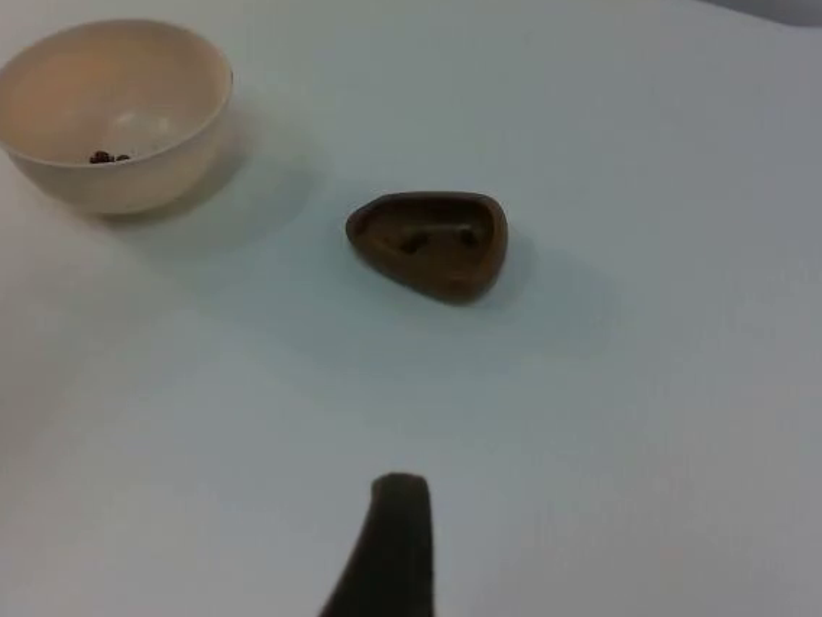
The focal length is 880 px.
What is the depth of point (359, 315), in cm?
50.2
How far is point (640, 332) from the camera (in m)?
0.490
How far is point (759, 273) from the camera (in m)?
0.517
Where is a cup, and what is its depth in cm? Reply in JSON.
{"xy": [430, 242], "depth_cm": 53.4}
